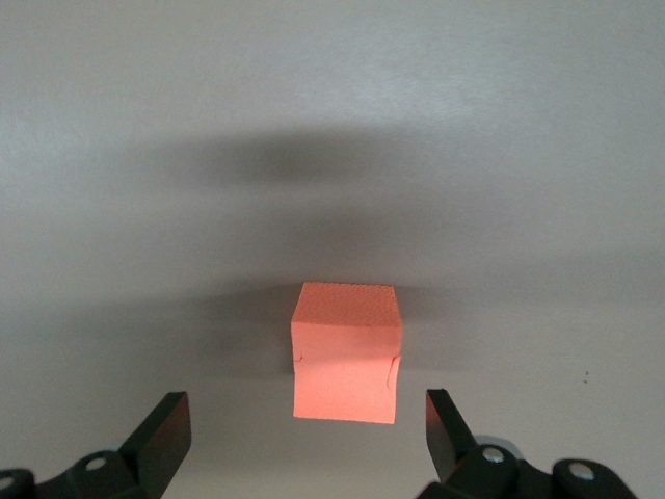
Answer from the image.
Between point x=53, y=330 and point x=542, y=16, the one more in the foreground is point x=542, y=16.
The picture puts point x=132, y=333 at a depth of 0.292 m.
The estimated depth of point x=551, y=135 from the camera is 0.234 m.
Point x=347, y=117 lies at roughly 0.240 m from the camera.
